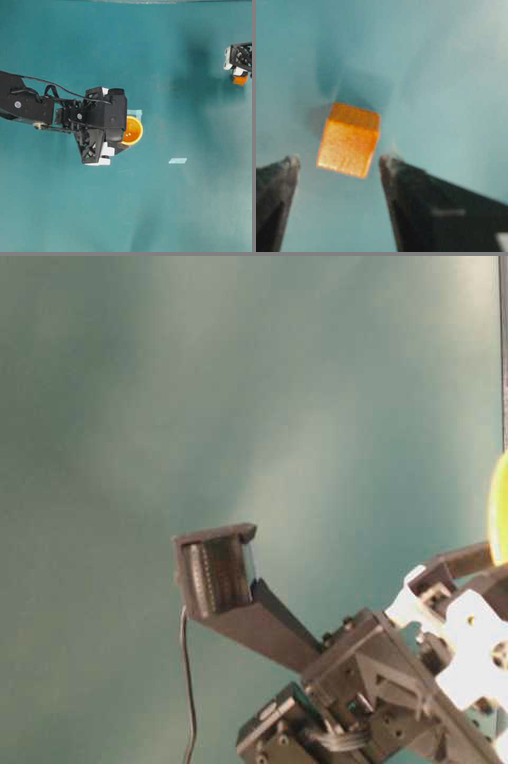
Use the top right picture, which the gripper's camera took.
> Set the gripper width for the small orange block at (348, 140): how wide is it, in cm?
2.5 centimetres
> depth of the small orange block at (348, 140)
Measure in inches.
7.1 inches
